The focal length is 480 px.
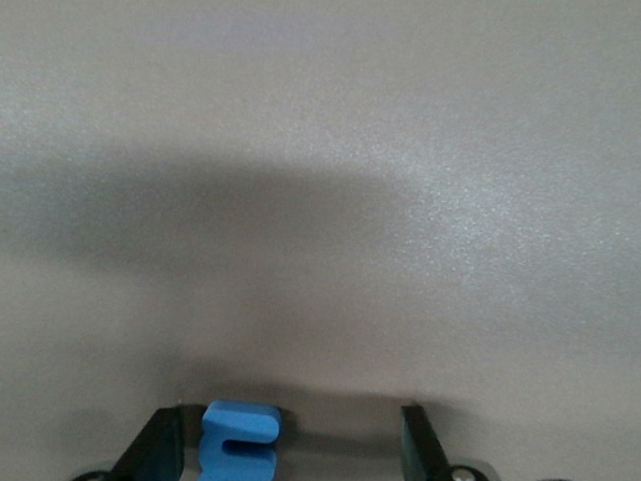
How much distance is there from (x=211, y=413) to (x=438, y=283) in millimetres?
80

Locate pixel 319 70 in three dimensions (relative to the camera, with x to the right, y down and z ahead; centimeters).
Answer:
(0.0, -5.1, 14.5)

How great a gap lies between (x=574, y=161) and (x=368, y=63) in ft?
0.23

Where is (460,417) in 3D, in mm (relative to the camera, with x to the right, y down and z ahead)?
(45, 56, 151)

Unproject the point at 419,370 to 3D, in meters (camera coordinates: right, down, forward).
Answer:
(0.031, 0.041, 0.151)

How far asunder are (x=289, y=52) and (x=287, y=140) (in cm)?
2.6

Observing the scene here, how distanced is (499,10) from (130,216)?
0.420 ft

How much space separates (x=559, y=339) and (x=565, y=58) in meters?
0.09

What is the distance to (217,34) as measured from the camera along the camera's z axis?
14.5 centimetres

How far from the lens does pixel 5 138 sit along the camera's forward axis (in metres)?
0.15

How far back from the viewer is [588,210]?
14.7 centimetres

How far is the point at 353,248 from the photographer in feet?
0.49

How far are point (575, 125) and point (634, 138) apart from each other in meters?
0.02

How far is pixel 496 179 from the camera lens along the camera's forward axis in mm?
147

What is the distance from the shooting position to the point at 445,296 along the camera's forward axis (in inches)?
5.87

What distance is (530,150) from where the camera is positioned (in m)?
0.15

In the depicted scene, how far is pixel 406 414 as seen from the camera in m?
0.14

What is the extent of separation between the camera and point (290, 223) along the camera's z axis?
14.8 centimetres
